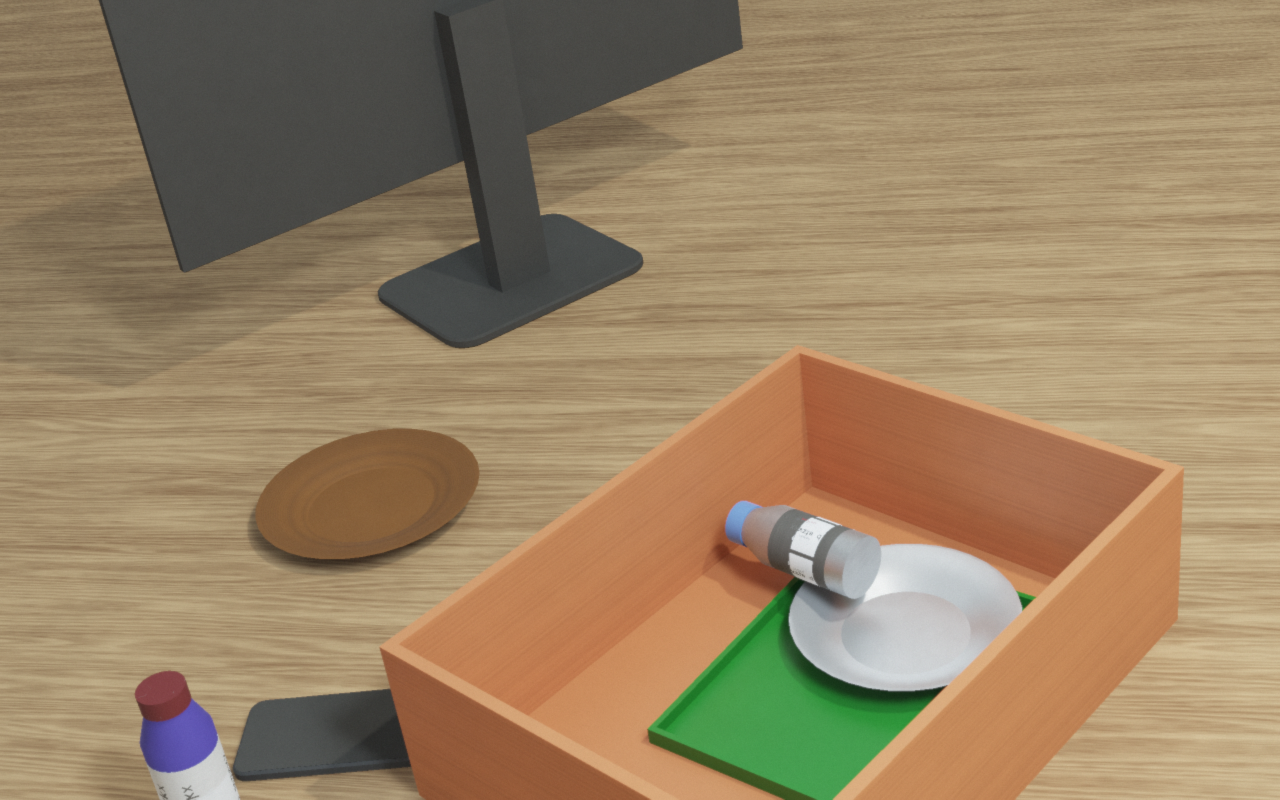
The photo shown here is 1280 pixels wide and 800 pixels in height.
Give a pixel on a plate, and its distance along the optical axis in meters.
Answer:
(367, 493), 1.363 meters

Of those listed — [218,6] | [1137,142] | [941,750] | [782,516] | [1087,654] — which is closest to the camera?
[941,750]

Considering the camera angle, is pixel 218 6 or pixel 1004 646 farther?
pixel 218 6

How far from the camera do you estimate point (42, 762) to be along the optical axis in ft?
3.752

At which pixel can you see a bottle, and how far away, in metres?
[807, 546], 1.132 metres

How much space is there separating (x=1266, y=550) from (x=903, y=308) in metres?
0.436

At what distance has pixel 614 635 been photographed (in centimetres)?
116.1

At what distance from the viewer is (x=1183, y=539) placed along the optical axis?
1.187 metres

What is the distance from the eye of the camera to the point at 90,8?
2.622 m

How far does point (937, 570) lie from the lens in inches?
45.81

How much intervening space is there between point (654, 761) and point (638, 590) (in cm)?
14.0

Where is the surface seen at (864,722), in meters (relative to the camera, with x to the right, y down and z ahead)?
(0.139, 0.200, 1.065)

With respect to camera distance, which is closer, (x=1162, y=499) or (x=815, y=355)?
(x=1162, y=499)

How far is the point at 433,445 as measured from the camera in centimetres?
139.3

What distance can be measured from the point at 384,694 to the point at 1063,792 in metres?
0.442

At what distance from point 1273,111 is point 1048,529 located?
811mm

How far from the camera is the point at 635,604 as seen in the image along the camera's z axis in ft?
3.836

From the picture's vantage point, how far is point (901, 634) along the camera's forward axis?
3.692 ft

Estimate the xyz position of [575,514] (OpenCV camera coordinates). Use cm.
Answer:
(-4.1, 7.3, 109.7)
